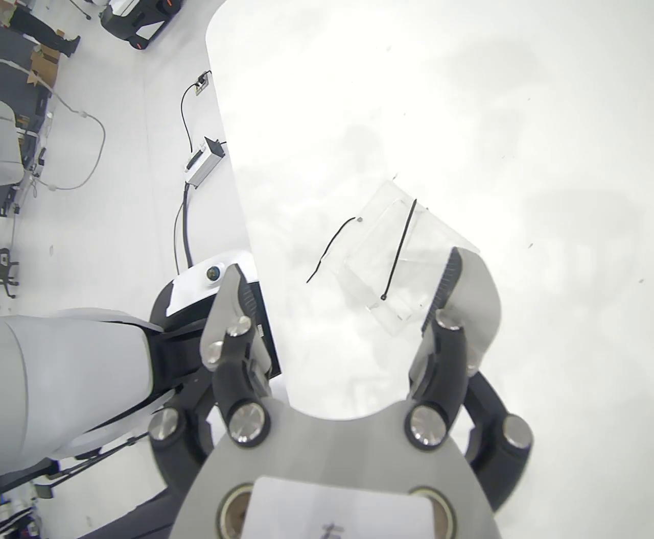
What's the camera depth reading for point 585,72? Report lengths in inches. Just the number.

7.2

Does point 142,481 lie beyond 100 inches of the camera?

nope

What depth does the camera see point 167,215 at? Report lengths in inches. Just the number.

58.8

